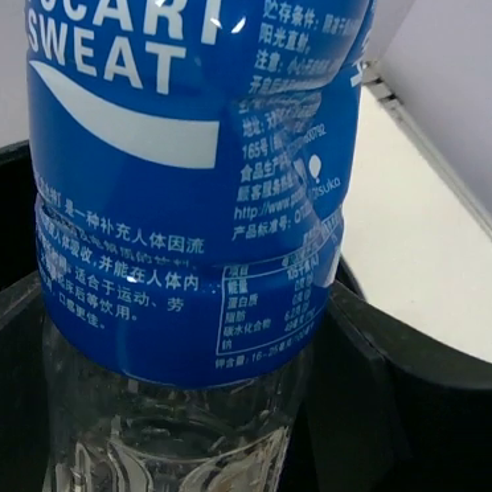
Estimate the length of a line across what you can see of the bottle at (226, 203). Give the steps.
Actual size ≈ 5.6 cm
Edge pixels: (36, 203), (340, 203)
Size in pixels = 340 - 36 = 304 px
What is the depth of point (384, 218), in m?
0.554
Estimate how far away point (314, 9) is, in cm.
7.2
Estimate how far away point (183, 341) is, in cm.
8.7
